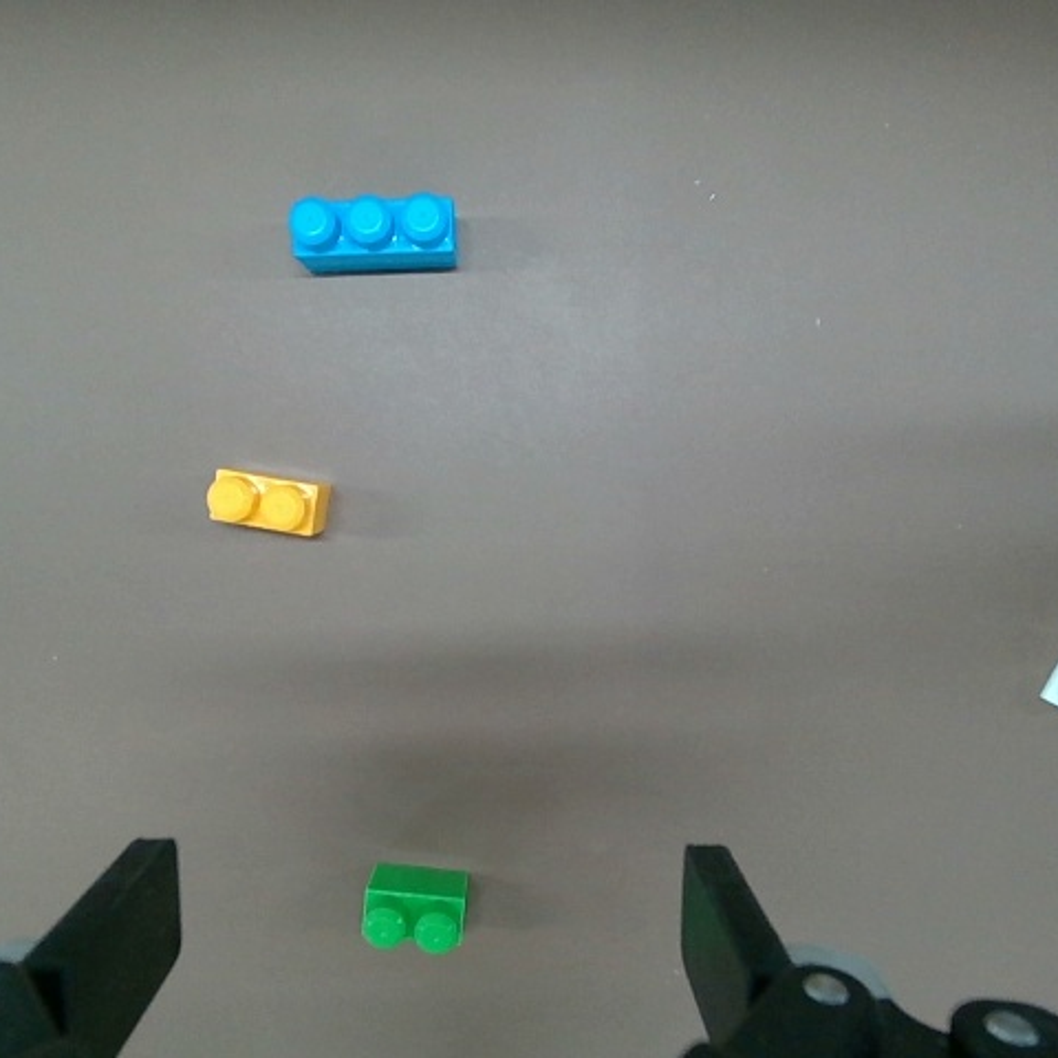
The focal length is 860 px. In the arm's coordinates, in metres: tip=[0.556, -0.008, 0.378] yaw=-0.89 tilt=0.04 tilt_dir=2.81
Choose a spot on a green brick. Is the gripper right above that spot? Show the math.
Green brick: at (411, 902)
Where the gripper would land: (493, 570)
Error right in the image ≈ -0.054 m
Error up in the image ≈ -0.201 m
Image right, in the arm's axes = (cos(yaw), sin(yaw)) = (cos(-0.89), sin(-0.89)) = (0.629, -0.777)
Image up, in the arm's axes = (-sin(yaw), cos(yaw)) = (0.777, 0.629)
Move = error right × image right + error up × image up = -0.054 × (0.629, -0.777) + (-0.201) × (0.777, 0.629) = (-0.190, -0.084) m
Target = tip + move = (0.556, -0.008) + (-0.190, -0.084) = (0.366, -0.092) m
Distance to move = √((-0.190)² + (-0.084)²) = 0.208 m
Lined up (within 0.02 m)? 0.208 ≥ 0.02, so no
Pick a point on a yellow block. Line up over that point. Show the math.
Yellow block: at (278, 505)
Where the gripper would land: (493, 570)
Error right in the image ≈ -0.124 m
Error up in the image ≈ 0.047 m
Image right, in the arm's axes = (cos(yaw), sin(yaw)) = (cos(-0.89), sin(-0.89)) = (0.629, -0.777)
Image up, in the arm's axes = (-sin(yaw), cos(yaw)) = (0.777, 0.629)
Move = error right × image right + error up × image up = -0.124 × (0.629, -0.777) + 0.047 × (0.777, 0.629) = (-0.041, 0.126) m
Target = tip + move = (0.556, -0.008) + (-0.041, 0.126) = (0.515, 0.118) m
Distance to move = √((-0.041)² + 0.126²) = 0.133 m
Lined up already (within 0.02 m)? 0.133 ≥ 0.02, so no
